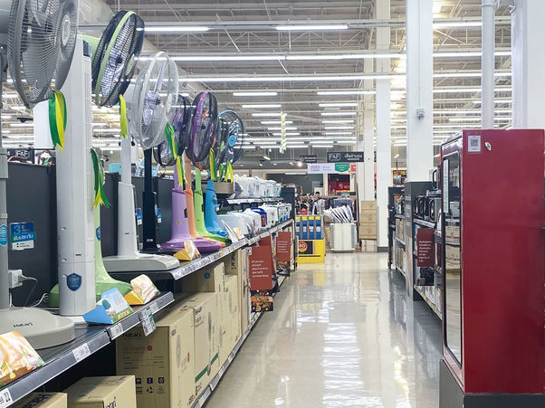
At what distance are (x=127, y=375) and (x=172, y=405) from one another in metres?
0.71

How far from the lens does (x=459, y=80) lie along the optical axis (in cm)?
2371

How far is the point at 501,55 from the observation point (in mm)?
19972

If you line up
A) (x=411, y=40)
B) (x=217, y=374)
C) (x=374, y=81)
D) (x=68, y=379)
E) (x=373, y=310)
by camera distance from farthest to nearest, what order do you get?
1. (x=374, y=81)
2. (x=411, y=40)
3. (x=373, y=310)
4. (x=217, y=374)
5. (x=68, y=379)

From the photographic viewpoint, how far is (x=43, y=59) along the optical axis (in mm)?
2416

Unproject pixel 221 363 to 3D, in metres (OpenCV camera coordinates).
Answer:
(-0.36, 1.14, 5.37)

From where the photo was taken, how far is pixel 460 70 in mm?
23189

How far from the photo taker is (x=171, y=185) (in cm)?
585

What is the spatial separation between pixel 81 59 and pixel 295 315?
6.23 metres

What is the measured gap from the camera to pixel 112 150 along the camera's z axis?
4.36m

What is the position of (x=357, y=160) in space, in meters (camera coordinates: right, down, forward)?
(2.72, -1.38, 23.86)

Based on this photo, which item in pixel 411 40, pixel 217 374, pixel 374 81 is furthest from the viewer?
pixel 374 81

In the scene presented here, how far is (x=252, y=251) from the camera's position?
337 inches

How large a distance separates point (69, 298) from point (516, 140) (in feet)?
7.06

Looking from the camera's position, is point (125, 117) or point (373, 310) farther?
point (373, 310)

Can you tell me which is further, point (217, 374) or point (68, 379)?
point (217, 374)

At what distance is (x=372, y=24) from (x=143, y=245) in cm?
1065

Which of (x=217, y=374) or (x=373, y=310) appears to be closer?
(x=217, y=374)

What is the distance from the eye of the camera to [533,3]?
408 centimetres

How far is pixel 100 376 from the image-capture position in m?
3.34

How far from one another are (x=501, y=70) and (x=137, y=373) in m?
19.6

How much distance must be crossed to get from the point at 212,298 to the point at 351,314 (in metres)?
4.04

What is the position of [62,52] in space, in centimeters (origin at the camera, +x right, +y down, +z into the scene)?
(-68, -50, 252)
